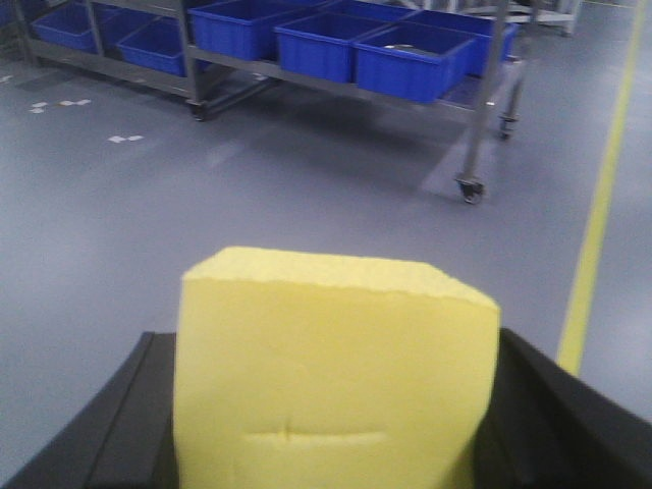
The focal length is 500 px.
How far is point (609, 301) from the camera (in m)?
1.560
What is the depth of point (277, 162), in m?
2.231
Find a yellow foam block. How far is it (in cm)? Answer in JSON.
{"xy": [331, 368], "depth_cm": 8.4}
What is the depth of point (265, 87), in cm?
290.9
